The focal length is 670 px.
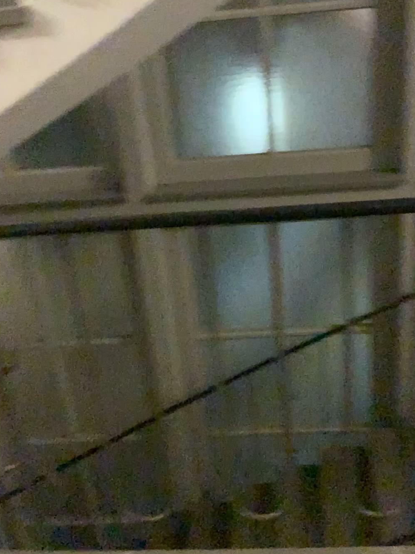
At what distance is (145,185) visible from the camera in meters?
4.10

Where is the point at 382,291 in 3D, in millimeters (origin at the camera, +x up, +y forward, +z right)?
(-97, 4385, 1158)

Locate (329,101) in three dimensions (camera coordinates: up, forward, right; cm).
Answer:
(103, 386, 72)

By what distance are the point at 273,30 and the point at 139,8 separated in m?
2.04

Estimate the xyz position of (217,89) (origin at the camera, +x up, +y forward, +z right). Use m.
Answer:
(1.12, 3.91, 0.06)

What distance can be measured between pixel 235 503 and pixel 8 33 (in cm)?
374

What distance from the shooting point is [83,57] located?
1.97 meters

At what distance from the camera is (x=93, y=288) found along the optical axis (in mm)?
4460

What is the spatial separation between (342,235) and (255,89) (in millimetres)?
1124

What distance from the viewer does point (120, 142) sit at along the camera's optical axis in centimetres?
398

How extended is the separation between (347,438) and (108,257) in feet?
6.88

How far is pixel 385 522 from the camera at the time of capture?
3.87m

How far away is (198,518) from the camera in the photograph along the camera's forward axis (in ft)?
15.3

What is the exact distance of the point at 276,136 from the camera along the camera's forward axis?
13.1ft

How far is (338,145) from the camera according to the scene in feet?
12.9

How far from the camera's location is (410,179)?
3980 mm
